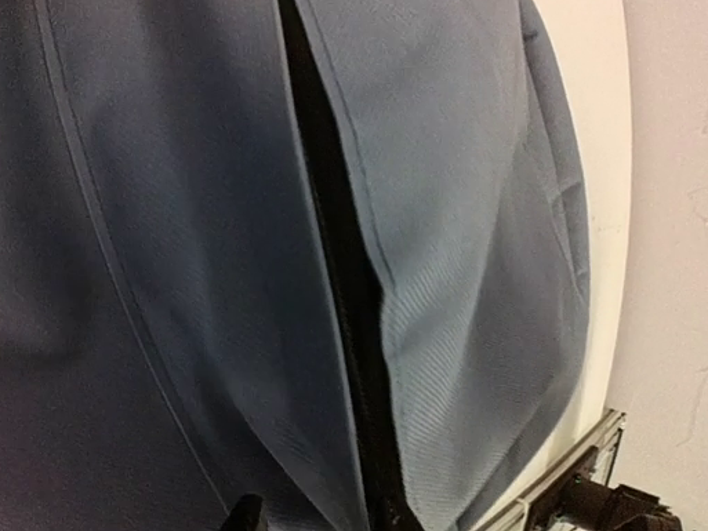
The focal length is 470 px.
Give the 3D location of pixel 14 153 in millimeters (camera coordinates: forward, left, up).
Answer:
(78, 70, 24)

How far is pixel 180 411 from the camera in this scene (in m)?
0.097

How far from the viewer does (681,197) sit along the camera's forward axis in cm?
53.9

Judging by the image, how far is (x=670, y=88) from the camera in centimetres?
52.5

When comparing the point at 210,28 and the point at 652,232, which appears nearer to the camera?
the point at 210,28

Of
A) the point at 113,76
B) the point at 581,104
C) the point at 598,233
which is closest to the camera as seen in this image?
the point at 113,76

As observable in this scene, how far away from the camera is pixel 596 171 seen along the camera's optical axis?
47.5cm

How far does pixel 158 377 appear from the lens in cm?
9.6

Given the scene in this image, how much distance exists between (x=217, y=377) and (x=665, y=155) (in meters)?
0.669

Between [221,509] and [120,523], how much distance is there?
0.023m

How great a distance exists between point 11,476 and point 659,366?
73.2cm

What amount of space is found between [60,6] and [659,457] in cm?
81.4

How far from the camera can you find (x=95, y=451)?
8.5cm

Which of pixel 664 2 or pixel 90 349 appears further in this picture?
pixel 664 2

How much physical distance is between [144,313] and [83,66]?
2.20 inches

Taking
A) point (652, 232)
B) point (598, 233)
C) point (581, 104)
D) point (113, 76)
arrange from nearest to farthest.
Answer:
point (113, 76) → point (581, 104) → point (598, 233) → point (652, 232)

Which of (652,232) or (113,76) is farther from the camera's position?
(652,232)

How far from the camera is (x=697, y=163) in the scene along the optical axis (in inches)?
20.29

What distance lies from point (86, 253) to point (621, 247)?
2.098ft

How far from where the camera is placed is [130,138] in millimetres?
89

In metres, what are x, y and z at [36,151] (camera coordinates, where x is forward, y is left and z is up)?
(0.081, 0.066, 0.024)

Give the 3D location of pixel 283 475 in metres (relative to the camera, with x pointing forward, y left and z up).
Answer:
(0.098, 0.015, -0.047)

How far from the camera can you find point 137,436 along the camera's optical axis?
0.090m
